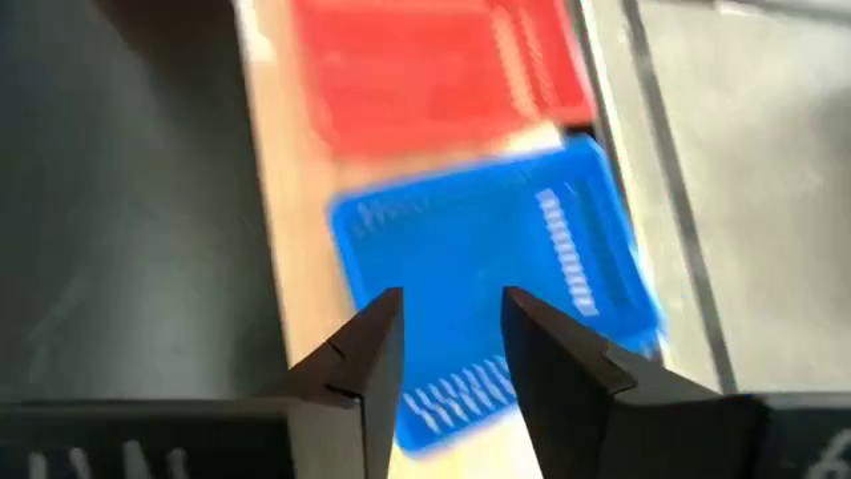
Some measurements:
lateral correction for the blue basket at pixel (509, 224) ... right
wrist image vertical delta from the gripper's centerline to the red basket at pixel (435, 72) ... 5.7 cm up
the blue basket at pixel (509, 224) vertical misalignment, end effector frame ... 3.3 cm down
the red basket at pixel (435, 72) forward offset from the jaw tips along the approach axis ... 20.4 cm
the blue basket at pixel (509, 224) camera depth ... 27.5 cm
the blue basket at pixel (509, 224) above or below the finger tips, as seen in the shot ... above
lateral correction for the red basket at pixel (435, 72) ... 0.3 cm left
